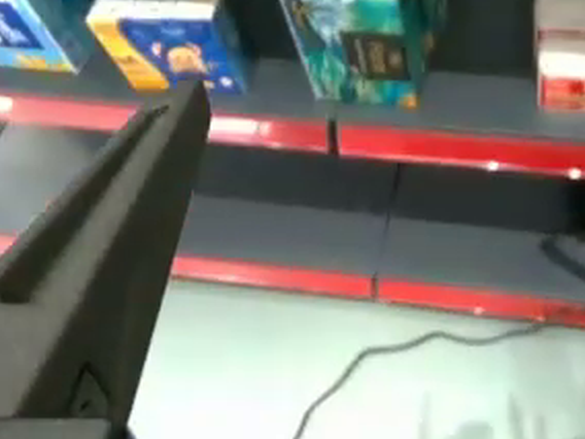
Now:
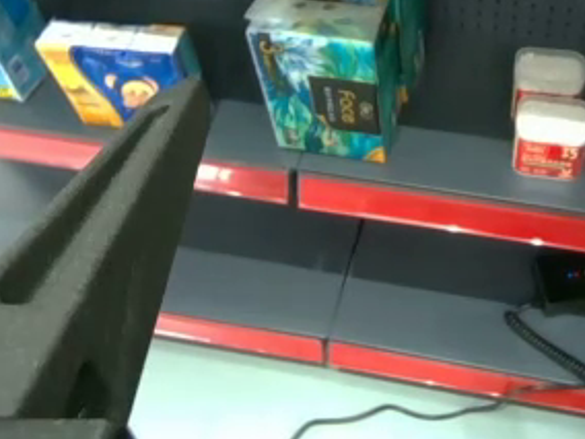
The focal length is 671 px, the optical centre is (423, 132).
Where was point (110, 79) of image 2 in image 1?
[156, 47]
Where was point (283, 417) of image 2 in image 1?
[336, 349]
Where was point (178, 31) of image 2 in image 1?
out of view
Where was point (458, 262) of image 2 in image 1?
[493, 197]
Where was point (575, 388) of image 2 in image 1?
out of view
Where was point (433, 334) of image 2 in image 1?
[473, 265]
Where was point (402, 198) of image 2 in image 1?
[435, 140]
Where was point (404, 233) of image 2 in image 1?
[440, 173]
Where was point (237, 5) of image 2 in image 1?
out of view
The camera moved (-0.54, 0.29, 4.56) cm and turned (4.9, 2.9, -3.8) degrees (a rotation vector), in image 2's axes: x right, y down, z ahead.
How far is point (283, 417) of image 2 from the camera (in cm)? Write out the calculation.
Match in image 1: (336, 349)
Lens distortion: small
Without the rotation = (336, 349) rotated by (-4.9, -2.9, 3.8) degrees = (281, 409)
Disparity in y = 409 − 417 = -8 px, too small to triangulate
Depth ≈ 97.1 cm
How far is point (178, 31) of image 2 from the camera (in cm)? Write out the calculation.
Match in image 1: out of view, so can't triangulate
Depth ≈ 70.2 cm
